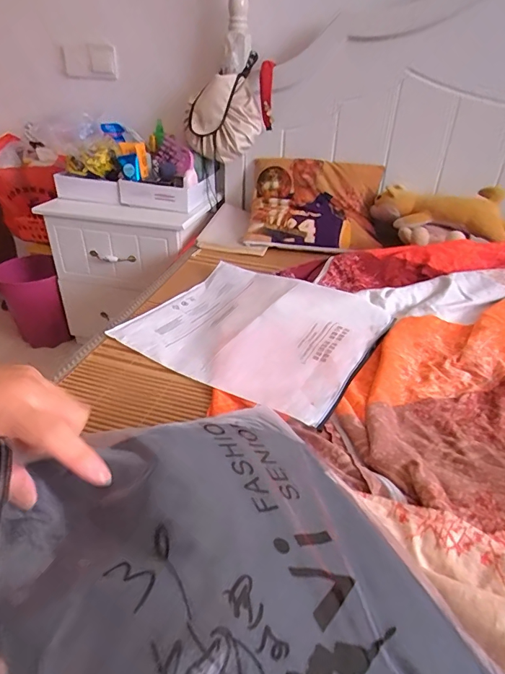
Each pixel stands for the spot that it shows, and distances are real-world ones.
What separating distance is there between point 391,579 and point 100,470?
0.679 feet

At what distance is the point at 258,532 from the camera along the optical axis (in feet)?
0.89

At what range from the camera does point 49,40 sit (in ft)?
4.48

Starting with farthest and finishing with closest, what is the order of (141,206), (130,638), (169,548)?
(141,206) > (169,548) > (130,638)

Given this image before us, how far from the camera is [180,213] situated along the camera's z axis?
119.1 cm

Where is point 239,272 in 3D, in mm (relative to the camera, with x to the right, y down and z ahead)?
(-28, -144, 937)

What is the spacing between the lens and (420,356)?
0.70 meters

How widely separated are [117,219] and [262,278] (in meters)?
0.56

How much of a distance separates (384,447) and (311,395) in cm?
13.4

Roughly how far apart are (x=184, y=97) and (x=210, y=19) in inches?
8.45

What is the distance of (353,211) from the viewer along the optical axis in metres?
1.20

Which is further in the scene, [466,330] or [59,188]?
[59,188]

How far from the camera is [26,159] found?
1.45 meters

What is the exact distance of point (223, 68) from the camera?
46.43 inches

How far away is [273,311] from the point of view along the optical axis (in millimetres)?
779

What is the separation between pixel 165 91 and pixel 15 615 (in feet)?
4.65

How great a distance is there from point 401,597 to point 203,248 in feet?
3.19

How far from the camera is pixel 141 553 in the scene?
23.4 centimetres

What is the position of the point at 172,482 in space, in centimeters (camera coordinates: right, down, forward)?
(-5.3, 9.6, 27.7)

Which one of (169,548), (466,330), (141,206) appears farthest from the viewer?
(141,206)

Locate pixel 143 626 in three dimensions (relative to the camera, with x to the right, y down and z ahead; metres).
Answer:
(-0.052, 0.139, 0.202)

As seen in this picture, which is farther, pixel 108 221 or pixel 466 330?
pixel 108 221

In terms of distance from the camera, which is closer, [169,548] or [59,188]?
[169,548]
